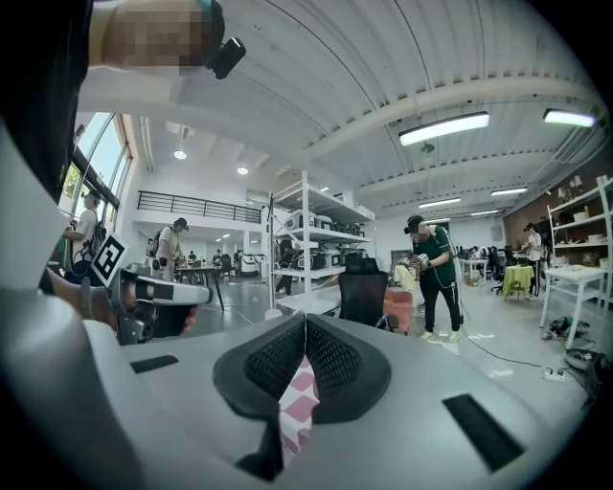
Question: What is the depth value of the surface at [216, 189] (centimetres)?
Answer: 610.6 centimetres

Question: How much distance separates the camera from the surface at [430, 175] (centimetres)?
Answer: 236.9 centimetres

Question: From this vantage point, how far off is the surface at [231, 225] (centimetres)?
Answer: 672.5 centimetres

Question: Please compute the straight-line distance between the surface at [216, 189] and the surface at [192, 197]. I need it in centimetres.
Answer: 118.9 centimetres

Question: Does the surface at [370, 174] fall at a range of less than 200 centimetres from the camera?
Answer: No

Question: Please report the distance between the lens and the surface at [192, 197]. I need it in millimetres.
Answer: 5398 millimetres

